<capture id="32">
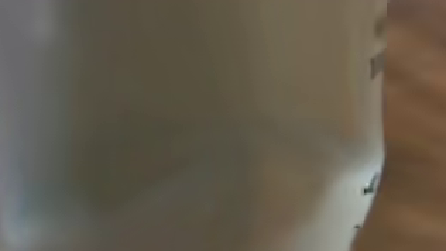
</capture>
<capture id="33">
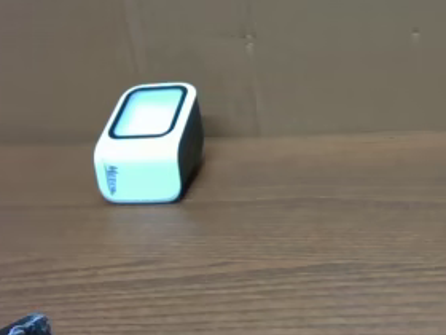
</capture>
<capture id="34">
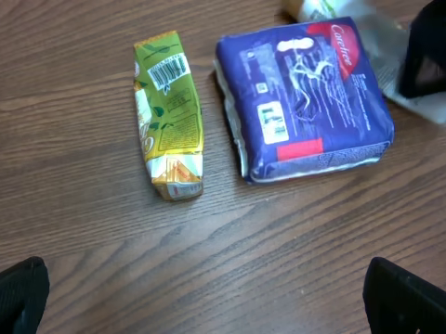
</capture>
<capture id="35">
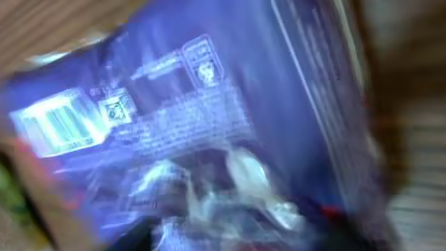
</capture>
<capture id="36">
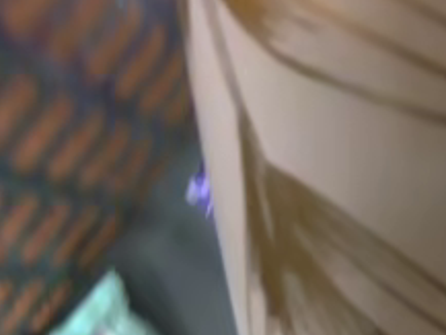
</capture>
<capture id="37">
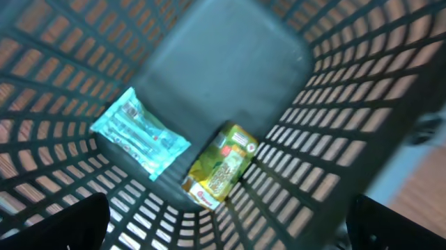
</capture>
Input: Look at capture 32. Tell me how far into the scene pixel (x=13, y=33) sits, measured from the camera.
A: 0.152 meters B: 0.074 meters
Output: B
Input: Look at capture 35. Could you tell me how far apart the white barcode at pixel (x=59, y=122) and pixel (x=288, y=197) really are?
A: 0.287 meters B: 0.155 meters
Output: B
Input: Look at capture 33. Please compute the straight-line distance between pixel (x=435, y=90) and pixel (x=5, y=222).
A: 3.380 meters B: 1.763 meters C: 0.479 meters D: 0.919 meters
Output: C
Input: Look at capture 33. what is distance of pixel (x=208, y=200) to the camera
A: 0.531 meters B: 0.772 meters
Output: A
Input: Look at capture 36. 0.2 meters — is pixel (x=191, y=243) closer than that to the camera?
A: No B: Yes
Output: A
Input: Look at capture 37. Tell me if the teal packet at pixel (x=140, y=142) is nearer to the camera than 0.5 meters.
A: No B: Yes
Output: B
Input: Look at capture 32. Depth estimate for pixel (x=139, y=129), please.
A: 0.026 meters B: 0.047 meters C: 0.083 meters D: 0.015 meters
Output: C
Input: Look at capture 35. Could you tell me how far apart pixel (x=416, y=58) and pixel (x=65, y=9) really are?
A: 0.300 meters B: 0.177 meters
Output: B
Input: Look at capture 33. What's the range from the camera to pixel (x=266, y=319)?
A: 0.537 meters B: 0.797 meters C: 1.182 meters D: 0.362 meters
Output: D
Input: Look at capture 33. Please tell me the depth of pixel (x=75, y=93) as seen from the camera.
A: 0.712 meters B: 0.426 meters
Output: A
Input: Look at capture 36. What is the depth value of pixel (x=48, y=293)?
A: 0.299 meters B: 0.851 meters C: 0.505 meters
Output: A
